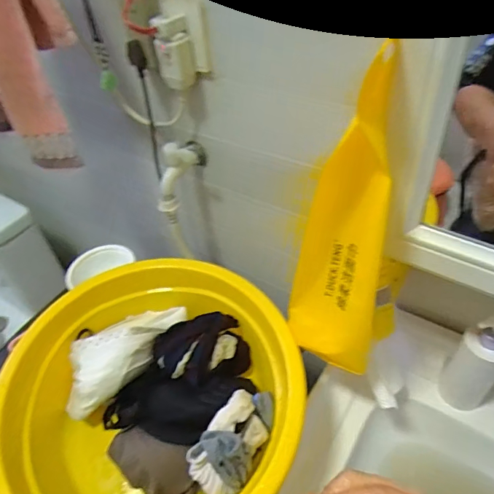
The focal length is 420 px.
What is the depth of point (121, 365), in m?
0.545
